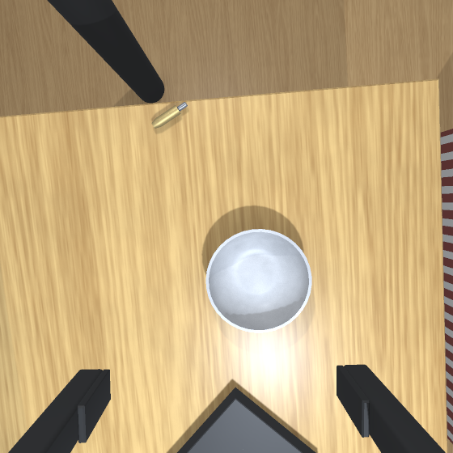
Q: Please check if the fingers are aligned to the spot at pixel (163, 316) within 5 cm. (Y/N)
A: N
Q: To aim at the plug, must I shift up or down in what my camera sees?
A: Move the hand up.
Q: how far forward must the claw go to be level with the plug
Measure in cm.
A: Something like 24.8 cm.
Q: Along the approach axis only, how far from the fingertips to the bowl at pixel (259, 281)? Measure in cm.
A: 25.6 cm or so.
Q: You're looking through the wrist camera. How would you move to aim straight at the spot at pixel (239, 392)? Measure in cm.
A: Jog 2.0 cm to the right and 15.1 cm down.
Q: If the hand keeps moving straight where it points, how far until the fingertips are level with the spot at pixel (220, 283)? Measure in cm.
A: 24.9 cm more.
